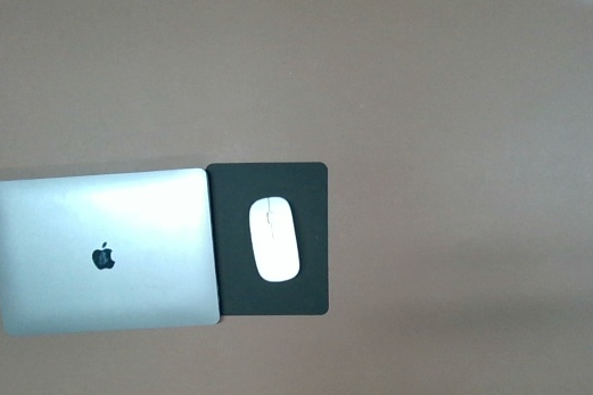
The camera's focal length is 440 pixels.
> Looking at this picture, how long is the mouse?
A. 66 millimetres B. 114 millimetres
B. 114 millimetres
> Judging by the image, how wide do you think the mouse is?
A. 14 millimetres B. 59 millimetres C. 29 millimetres D. 7 millimetres
B. 59 millimetres
